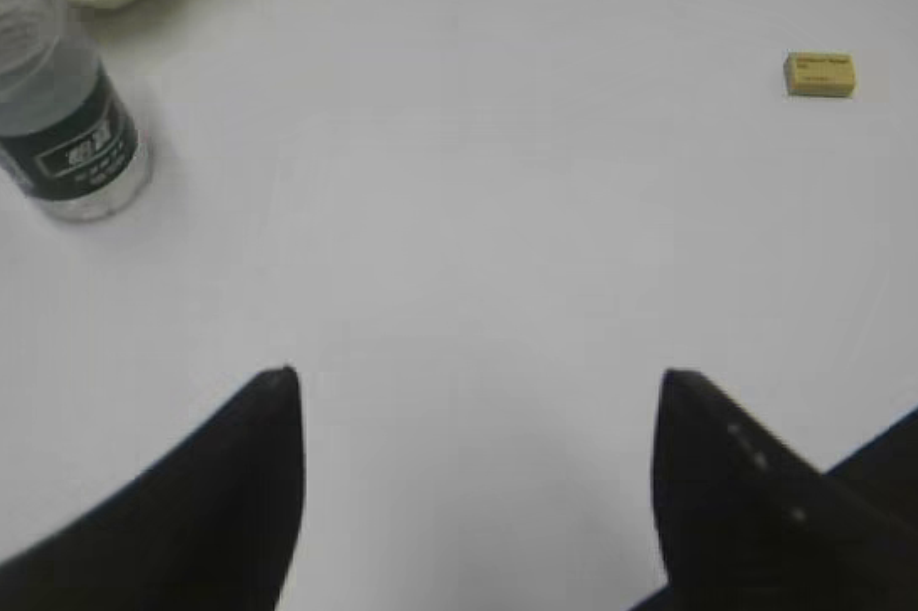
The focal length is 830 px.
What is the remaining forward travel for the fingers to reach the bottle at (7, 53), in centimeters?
approx. 21.3 centimeters

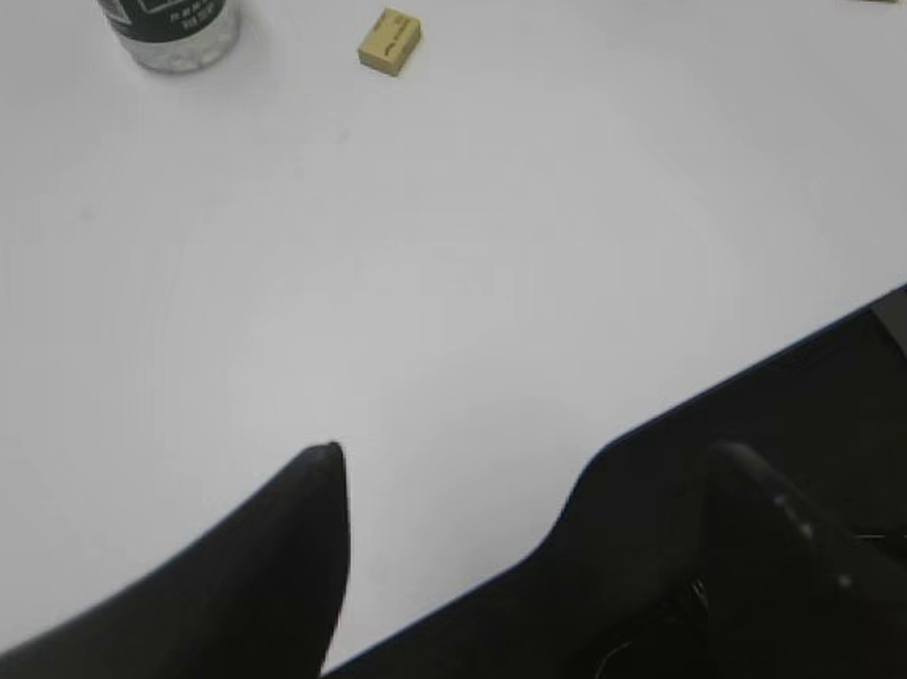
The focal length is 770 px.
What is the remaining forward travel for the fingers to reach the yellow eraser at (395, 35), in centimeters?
approx. 32.6 centimeters

